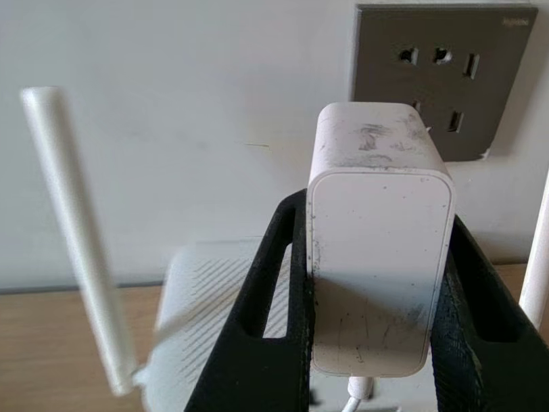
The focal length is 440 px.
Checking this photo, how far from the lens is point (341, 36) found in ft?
0.753

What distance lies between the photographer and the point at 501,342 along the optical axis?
0.079m

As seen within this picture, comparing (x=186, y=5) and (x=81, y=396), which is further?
(x=81, y=396)

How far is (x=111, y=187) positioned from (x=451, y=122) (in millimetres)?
212

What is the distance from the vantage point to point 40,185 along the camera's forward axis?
28.7 centimetres

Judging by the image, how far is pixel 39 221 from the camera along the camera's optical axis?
0.307m

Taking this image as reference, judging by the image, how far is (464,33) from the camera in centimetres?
21.9

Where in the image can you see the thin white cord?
(356,392)

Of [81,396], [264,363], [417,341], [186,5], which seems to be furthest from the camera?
[81,396]

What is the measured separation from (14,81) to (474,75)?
242 millimetres

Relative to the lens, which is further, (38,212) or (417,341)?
(38,212)

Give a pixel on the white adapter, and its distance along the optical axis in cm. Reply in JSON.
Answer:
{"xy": [379, 260], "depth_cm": 9.3}

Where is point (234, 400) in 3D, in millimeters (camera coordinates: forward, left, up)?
(67, 6, -30)

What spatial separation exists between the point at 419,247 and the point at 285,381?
4.0 cm

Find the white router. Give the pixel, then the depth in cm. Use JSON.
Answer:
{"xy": [210, 315], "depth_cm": 28.1}

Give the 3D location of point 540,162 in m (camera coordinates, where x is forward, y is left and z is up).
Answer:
(0.296, -0.190, 0.032)

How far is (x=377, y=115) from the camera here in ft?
0.368

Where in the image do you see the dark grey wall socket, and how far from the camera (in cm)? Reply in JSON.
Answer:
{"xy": [443, 78], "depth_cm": 23.4}

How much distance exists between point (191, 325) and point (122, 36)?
0.166 m

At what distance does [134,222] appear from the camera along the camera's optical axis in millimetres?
310

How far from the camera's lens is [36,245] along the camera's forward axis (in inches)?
12.63
